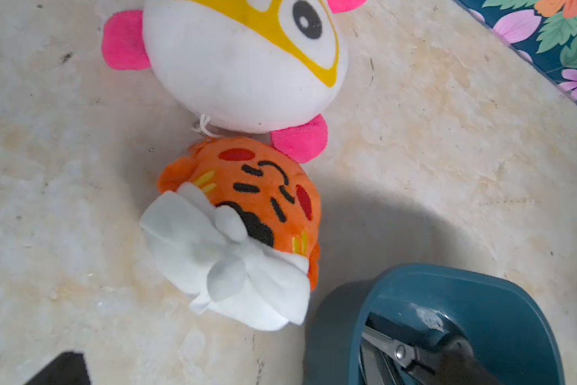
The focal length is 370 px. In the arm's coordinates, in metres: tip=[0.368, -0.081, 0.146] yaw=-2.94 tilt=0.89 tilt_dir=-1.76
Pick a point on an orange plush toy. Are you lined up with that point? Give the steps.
Orange plush toy: pixel (249, 188)
Spot straight below the gripper: (170, 332)
Error right in the image: about 0.022 m
Error up in the image: about 0.065 m
Image right, in the arm's axes = (cos(yaw), sin(yaw)) = (cos(-2.94), sin(-2.94)) = (-0.980, -0.200)
Image up, in the arm's axes = (-sin(yaw), cos(yaw)) = (0.200, -0.980)
Move = error right * image right + error up * image up = 0.022 * (-0.980, -0.200) + 0.065 * (0.200, -0.980) = (-0.009, -0.068) m
Target = tip + move = (0.368, -0.081) + (-0.009, -0.068) = (0.359, -0.149) m
Length of the move = sqrt((-0.009)^2 + (-0.068)^2) = 0.069 m
Lined up (within 0.02 m)? 0.069 >= 0.02, so no
